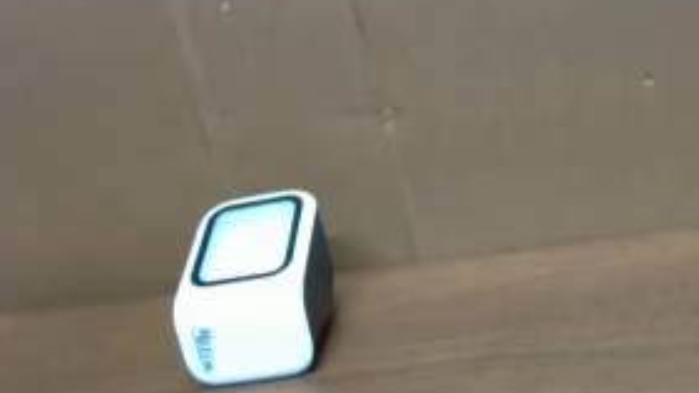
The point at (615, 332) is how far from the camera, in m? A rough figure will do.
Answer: 0.48 m
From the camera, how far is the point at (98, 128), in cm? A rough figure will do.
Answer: 70 cm
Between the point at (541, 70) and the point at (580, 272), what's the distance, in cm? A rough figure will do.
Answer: 15 cm
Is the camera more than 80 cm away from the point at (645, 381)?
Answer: no
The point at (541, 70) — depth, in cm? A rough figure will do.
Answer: 58 cm
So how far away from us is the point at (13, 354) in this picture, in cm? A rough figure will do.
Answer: 69 cm
